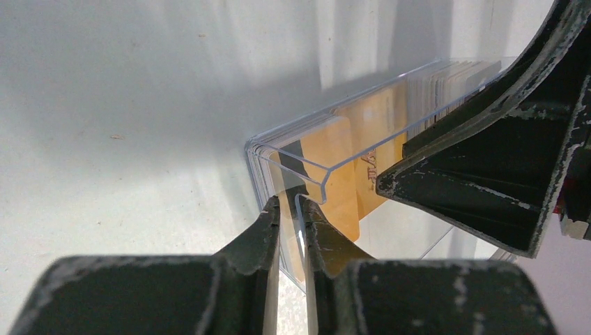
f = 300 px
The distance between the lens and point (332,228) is 0.10 m.
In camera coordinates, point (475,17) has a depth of 0.27 m.
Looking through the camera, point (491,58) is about 0.31 m away.
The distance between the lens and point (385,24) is 0.20 m.
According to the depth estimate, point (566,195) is 0.14 m from the camera.
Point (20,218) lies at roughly 0.11 m from the camera.
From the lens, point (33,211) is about 0.11 m away.
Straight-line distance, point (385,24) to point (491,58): 0.18 m.
